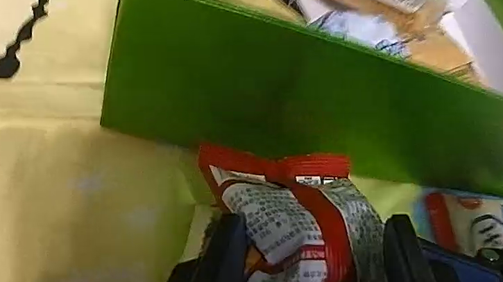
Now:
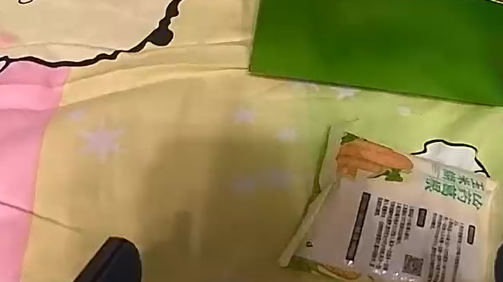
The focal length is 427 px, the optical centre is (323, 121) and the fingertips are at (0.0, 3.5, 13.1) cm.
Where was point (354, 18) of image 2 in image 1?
[231, 69]
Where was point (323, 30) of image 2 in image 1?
[192, 81]
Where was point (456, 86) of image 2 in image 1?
[356, 157]
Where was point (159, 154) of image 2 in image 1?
out of view
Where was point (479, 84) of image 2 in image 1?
[384, 155]
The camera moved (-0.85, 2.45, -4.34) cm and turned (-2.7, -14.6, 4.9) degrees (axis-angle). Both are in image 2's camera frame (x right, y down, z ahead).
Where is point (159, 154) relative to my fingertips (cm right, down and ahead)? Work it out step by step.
Same point in image 1: out of view, so can't triangulate
Estimated depth: about 17.1 cm
Right of the camera: about -7.0 cm
Down from the camera: about 1.4 cm
From the fingertips = (right, down, depth) - fingertips = (-7.0, 1.4, 17.1) - (0.0, 3.5, 13.1) = (-7.0, -2.1, 4.0) cm
Between the fingers? no
